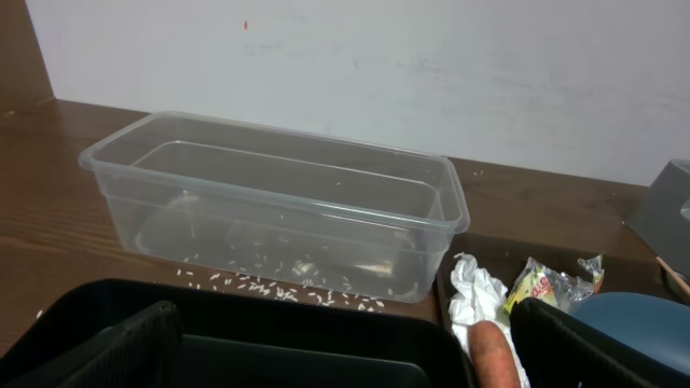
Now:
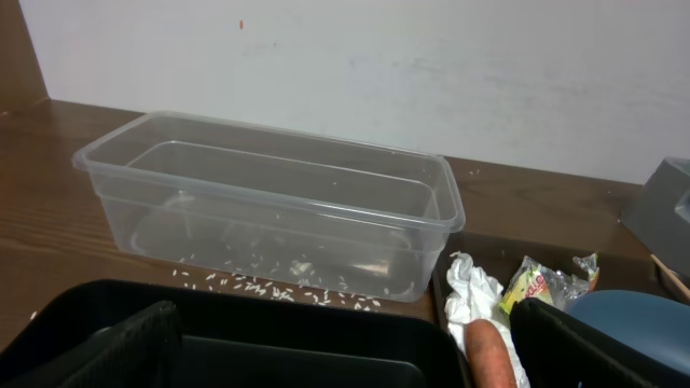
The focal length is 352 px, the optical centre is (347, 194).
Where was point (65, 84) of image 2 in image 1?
[71, 83]
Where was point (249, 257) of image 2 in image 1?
[253, 257]
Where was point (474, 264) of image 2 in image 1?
[478, 265]
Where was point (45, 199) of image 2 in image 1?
[51, 199]
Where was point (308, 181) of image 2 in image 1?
[312, 181]
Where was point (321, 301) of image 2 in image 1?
[325, 301]
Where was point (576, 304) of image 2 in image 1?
[580, 306]
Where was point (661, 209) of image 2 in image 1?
[667, 211]
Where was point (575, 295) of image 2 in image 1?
[579, 297]
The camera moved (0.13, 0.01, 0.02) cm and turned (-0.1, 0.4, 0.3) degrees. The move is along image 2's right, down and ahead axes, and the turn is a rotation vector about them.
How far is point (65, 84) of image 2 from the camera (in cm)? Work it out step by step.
Same point in image 1: (71, 83)
Lens distortion: small
With the camera's turn undone = (71, 83) rotated by (0.1, -0.4, -0.3) degrees = (66, 83)
Parallax in x = 66 − 65 = 1 px, too small to triangulate
Estimated depth ≈ 60.1 cm
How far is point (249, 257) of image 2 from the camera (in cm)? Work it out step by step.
Same point in image 1: (253, 257)
Lens distortion: small
With the camera's turn undone = (253, 257) rotated by (0.1, -0.4, -0.3) degrees = (251, 257)
Parallax in x = 251 − 249 = 2 px, too small to triangulate
Estimated depth ≈ 30.7 cm
